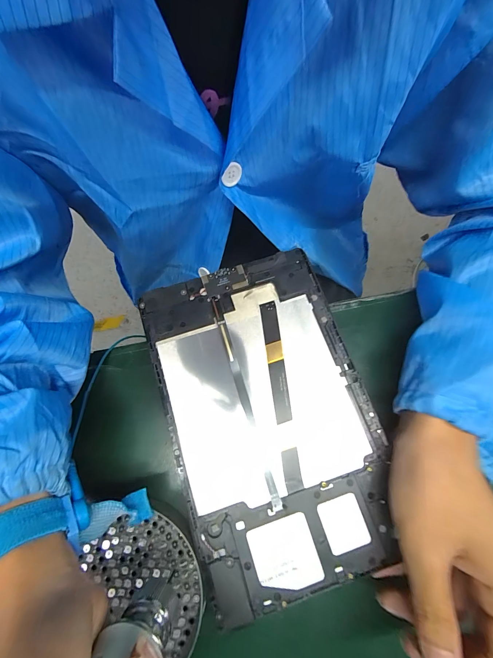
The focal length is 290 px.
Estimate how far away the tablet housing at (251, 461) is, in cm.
22.1
